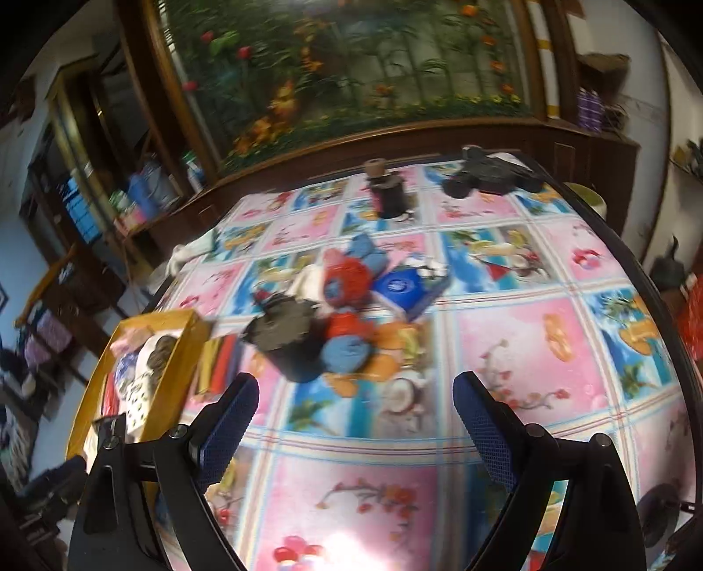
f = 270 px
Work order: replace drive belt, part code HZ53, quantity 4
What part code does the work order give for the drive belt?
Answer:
The part code is HZ53.
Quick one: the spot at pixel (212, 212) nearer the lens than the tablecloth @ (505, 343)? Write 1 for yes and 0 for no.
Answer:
0
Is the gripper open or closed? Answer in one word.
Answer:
Open
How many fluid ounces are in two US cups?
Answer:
16 fluid ounces
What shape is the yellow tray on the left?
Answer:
Rectangular
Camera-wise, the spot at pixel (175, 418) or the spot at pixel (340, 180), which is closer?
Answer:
spot at pixel (175, 418)
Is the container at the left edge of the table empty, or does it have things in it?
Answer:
It has things in it
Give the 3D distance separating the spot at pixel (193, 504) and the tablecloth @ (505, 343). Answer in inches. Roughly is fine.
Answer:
10
